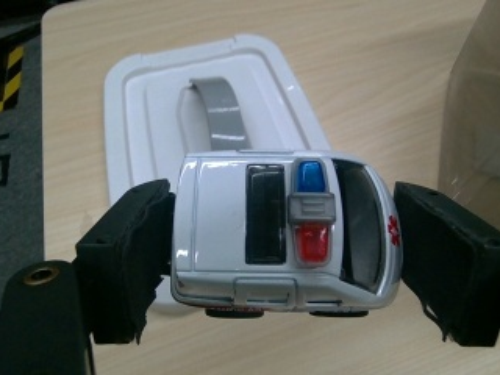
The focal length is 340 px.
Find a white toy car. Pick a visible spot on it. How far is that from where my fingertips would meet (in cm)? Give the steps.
Where the fingertips would meet: at (282, 210), depth ≈ 11.4 cm
White toy car: at (286, 230), depth ≈ 7.9 cm
Forward = object depth - fingertip depth = 7.9 - 11.4 = -3.5 cm
Right of the fingertips ≈ -0.2 cm
Down from the fingertips ≈ 0.3 cm
Total distance = √(forward² + right² + down²) = √((-3.5)² + (-0.2)² + 0.3²) = 3.5 cm
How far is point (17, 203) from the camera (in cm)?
96.2
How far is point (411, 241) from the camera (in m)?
0.088
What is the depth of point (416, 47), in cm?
33.9
